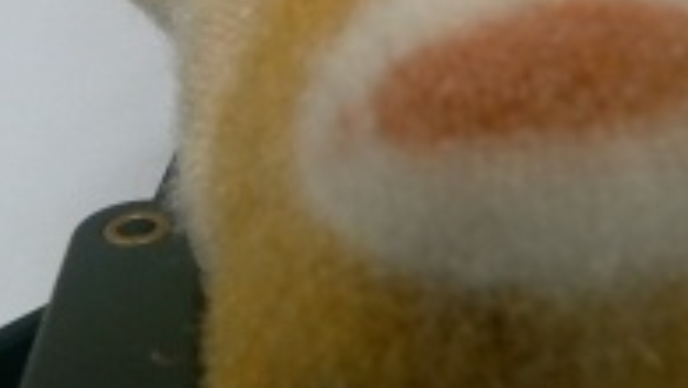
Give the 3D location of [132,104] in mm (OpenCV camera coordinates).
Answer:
(-58, -25, 213)

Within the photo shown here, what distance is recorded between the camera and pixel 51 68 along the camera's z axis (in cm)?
21.7

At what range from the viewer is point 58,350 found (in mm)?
68

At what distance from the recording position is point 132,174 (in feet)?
0.68

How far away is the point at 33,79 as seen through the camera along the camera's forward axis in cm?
21.6

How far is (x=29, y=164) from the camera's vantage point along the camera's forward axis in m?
0.21

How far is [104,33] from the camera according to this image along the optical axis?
21.8cm

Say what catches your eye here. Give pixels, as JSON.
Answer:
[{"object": "glove", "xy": [534, 79]}]

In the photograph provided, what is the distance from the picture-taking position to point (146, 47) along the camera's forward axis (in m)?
0.22

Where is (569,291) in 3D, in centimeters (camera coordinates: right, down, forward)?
(1.7, 0.7, 5.8)

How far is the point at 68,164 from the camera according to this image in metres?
0.21

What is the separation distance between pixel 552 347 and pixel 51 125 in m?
0.18
